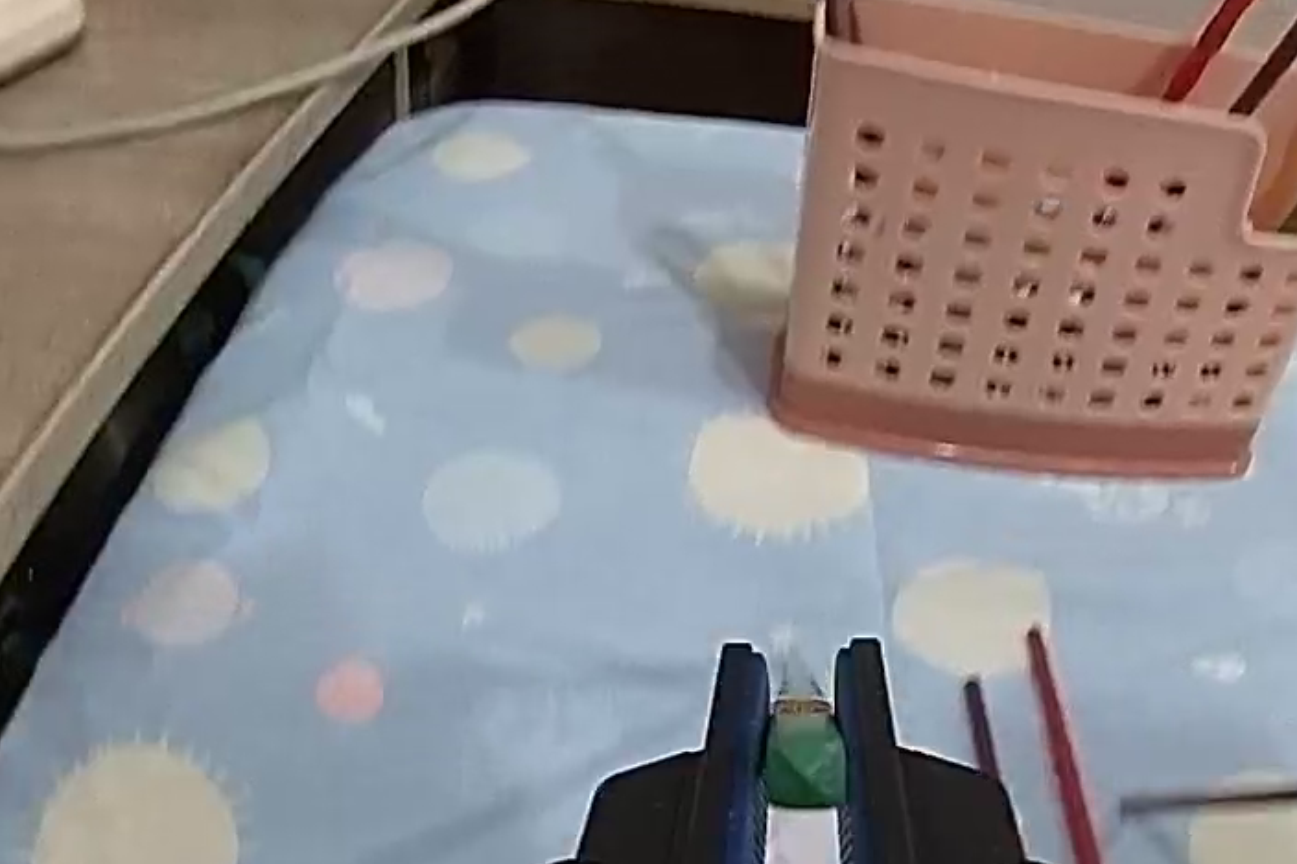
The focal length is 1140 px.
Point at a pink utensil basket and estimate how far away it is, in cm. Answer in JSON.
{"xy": [1036, 269], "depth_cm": 35.2}
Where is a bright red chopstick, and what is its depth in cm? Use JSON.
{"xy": [1200, 61], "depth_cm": 36.0}
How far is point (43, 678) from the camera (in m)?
0.279
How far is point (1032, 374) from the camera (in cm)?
37.9
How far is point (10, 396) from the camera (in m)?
0.280
